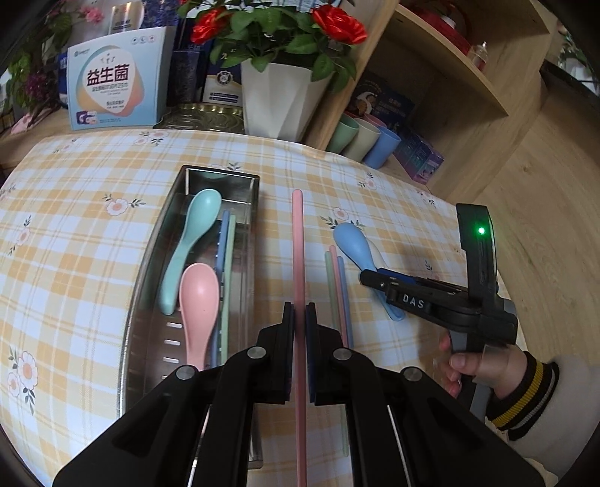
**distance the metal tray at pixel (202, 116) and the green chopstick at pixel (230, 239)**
416mm.

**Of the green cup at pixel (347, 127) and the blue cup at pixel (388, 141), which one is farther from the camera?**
The blue cup.

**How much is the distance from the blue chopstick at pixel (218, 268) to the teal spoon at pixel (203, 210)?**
71mm.

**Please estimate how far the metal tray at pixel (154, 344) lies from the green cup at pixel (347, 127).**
460mm.

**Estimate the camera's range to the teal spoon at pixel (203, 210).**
237mm.

